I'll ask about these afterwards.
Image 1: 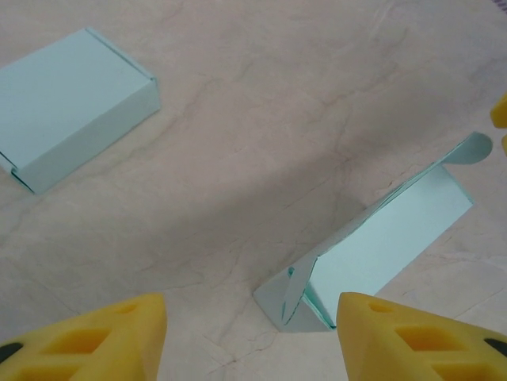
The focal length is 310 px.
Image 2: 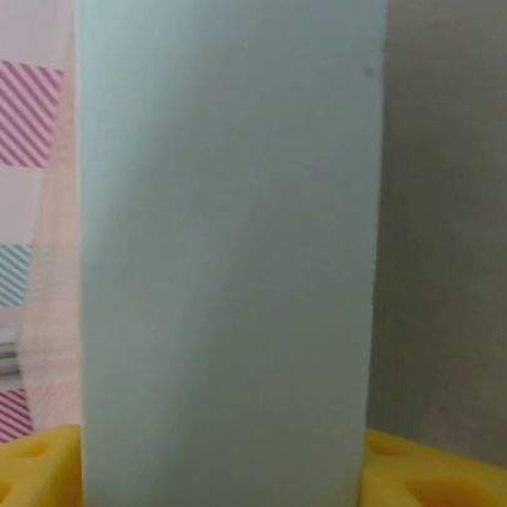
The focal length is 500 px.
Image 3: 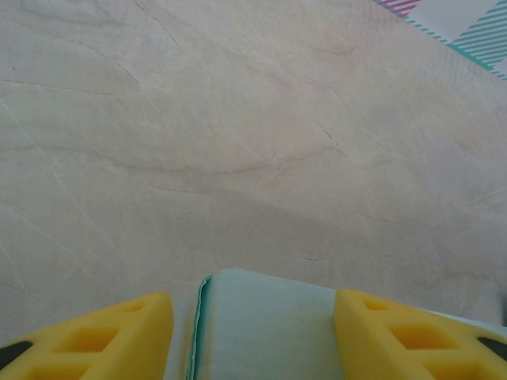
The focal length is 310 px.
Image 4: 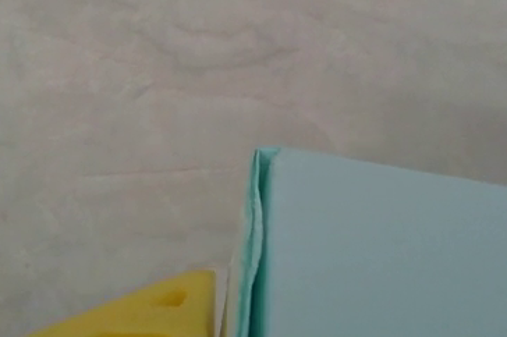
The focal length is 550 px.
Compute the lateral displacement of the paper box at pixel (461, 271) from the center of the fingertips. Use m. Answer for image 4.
right: 0.026 meters
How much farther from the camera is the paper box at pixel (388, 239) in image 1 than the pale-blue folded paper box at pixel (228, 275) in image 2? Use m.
0.129 meters
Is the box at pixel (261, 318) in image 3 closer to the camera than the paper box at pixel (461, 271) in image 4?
no
